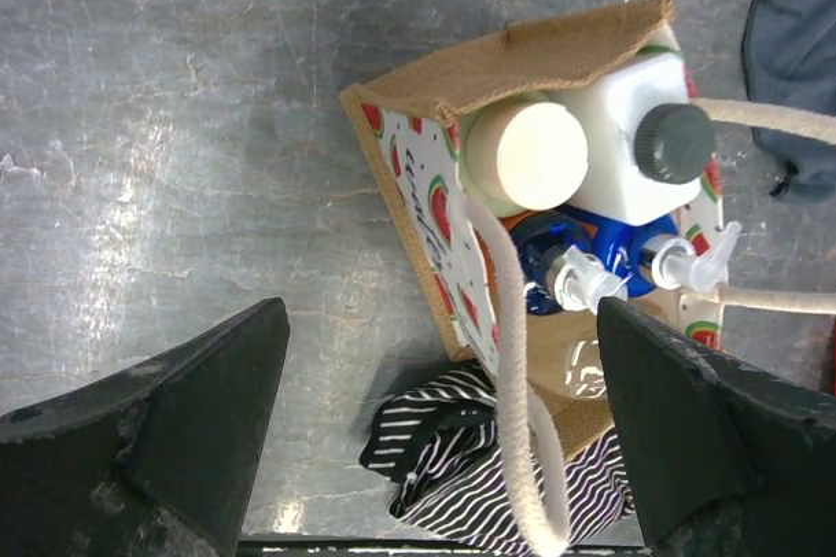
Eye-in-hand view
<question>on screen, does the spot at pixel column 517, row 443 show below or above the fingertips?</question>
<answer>Below.</answer>
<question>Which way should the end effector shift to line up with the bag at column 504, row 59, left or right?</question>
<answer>Right.</answer>
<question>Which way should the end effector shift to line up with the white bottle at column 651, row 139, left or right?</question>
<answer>Right.</answer>
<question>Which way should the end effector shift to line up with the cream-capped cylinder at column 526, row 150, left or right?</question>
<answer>Right.</answer>
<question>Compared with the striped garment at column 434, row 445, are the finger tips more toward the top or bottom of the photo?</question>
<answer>Top.</answer>
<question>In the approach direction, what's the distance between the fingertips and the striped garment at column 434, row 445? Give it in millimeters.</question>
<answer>50mm.</answer>
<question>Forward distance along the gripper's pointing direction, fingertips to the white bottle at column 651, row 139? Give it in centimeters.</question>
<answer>9.8cm.</answer>
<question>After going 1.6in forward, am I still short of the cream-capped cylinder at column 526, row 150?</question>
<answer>Yes.</answer>
